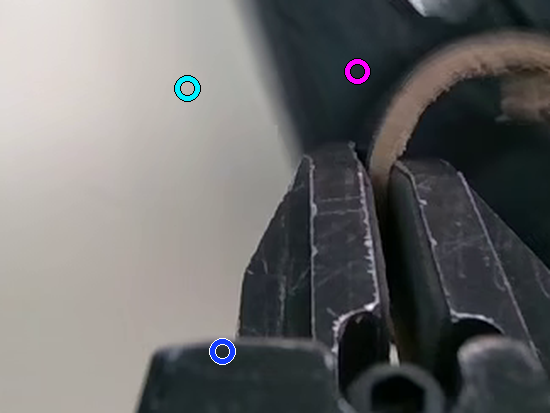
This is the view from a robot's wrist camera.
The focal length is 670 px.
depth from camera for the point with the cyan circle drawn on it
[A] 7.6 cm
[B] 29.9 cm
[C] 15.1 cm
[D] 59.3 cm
[C] 15.1 cm
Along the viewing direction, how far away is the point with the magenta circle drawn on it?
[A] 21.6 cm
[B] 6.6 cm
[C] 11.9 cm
[C] 11.9 cm
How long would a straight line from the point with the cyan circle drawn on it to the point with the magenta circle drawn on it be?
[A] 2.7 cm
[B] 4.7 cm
[B] 4.7 cm
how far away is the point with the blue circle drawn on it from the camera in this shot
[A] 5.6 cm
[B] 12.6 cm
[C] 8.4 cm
[A] 5.6 cm
